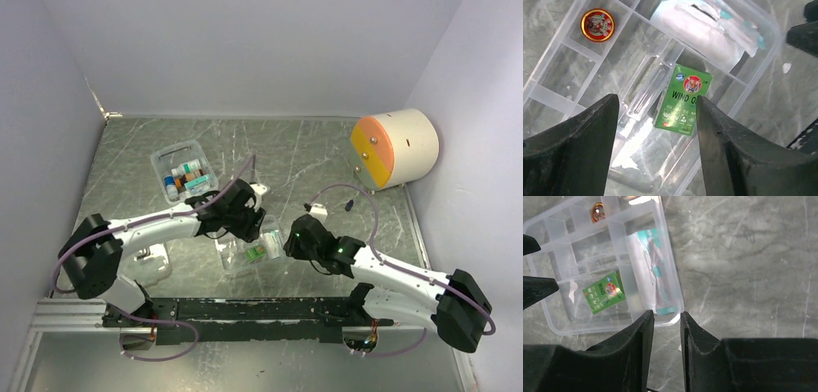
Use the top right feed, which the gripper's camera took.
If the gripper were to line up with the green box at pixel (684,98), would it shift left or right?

Right.

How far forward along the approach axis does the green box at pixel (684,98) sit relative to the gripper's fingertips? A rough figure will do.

37 millimetres.

